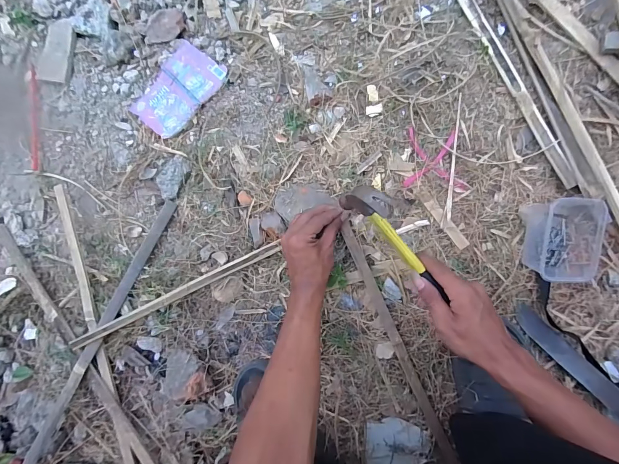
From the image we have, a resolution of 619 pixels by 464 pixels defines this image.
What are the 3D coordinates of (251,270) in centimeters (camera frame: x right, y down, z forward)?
(-9.3, 6.1, 52.5)

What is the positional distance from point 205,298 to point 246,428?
0.269 m

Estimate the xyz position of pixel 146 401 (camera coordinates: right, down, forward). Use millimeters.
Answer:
(-280, 292, 566)

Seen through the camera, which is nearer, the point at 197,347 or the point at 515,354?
the point at 515,354

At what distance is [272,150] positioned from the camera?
0.529 meters

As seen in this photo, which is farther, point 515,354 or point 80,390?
point 80,390

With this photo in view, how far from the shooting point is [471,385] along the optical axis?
43.5 cm

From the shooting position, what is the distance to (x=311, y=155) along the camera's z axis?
0.503 meters

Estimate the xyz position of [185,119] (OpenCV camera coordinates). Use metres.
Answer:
(-0.208, -0.188, 0.552)

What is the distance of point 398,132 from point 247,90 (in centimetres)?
25.8

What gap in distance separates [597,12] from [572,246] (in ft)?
1.066

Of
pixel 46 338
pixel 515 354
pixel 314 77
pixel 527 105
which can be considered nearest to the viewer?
pixel 515 354

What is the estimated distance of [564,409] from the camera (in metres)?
0.313

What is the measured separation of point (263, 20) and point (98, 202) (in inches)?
16.47

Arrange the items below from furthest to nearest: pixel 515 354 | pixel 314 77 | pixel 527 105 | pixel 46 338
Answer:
pixel 46 338 > pixel 314 77 > pixel 527 105 > pixel 515 354

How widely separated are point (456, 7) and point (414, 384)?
55.9cm

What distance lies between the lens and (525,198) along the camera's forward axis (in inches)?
18.37

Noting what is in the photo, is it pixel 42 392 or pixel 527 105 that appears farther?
pixel 42 392

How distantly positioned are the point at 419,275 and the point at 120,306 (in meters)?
0.480

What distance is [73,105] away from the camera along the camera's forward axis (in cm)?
58.5

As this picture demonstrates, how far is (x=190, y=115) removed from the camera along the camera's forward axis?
1.809ft

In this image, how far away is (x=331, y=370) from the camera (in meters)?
0.514

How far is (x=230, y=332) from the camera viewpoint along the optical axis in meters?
0.547
